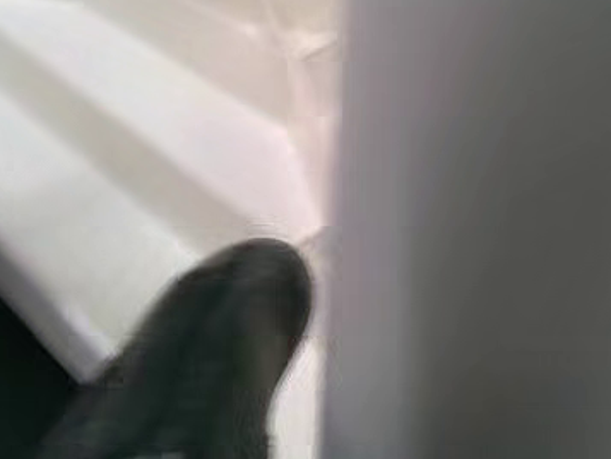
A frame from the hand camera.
[INFO] depth to the surface at <252, 259>: 3 inches.
[INFO] the surface at <209, 393> distance from viewpoint: 3 inches.
